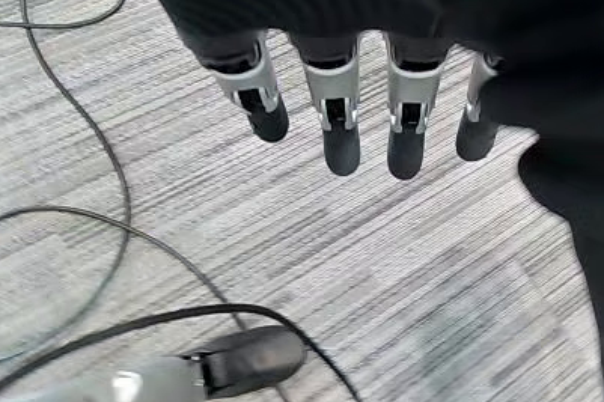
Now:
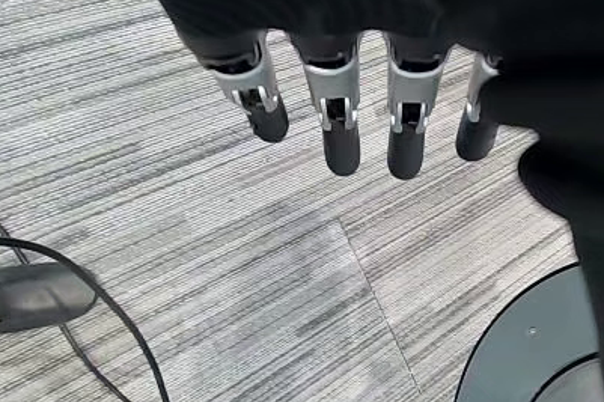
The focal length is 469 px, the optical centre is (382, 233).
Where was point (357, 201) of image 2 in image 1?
[532, 235]
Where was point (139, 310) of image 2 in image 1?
[342, 367]
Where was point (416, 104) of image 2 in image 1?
on the gripper
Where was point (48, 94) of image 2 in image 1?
[252, 177]
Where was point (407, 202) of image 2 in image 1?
hidden
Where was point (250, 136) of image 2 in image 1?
[419, 187]
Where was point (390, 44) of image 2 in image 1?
on the gripper
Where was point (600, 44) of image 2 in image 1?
on the gripper
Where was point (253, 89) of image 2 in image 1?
on the gripper
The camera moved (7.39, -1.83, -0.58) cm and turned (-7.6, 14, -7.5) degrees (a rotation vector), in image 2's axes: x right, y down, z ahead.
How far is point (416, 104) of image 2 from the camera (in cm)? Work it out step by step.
In image 1: it moves with the camera, so can't triangulate
Estimated depth ≈ 15.2 cm
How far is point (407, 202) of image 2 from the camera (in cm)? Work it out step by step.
In image 1: hidden, so can't triangulate
Estimated depth ≈ 65.8 cm
